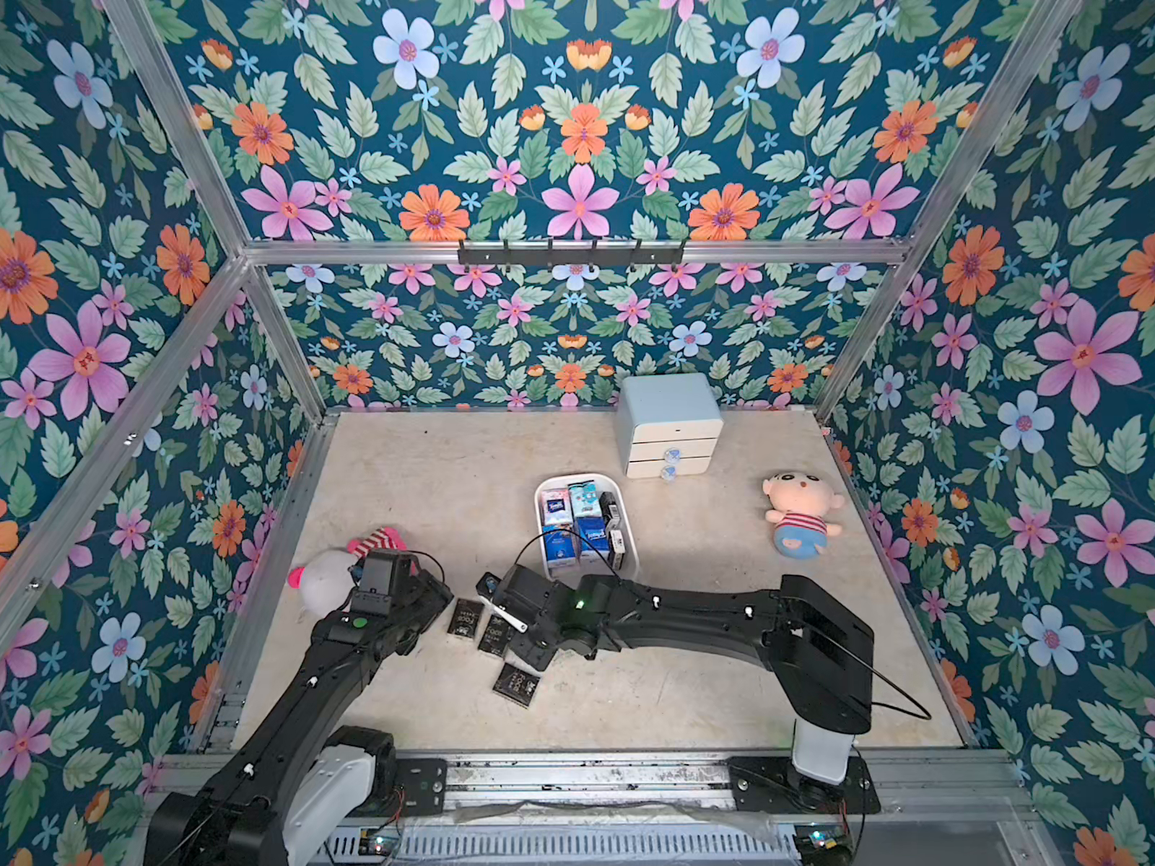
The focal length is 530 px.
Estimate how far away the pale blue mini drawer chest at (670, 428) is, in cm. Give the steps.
Edges: (667, 376), (672, 480)
True size ≈ 21.0 cm
Size in the image = √((672 − 667)² + (480 − 376)²) = 104 px
Distance = focal length × true size ÷ size in the image = 530 × 21.0 ÷ 104 = 107.0 cm
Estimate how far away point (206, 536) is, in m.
0.890
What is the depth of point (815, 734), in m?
0.562
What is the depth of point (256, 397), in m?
1.045
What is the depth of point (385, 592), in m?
0.656
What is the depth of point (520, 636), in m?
0.741
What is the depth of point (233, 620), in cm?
96.3
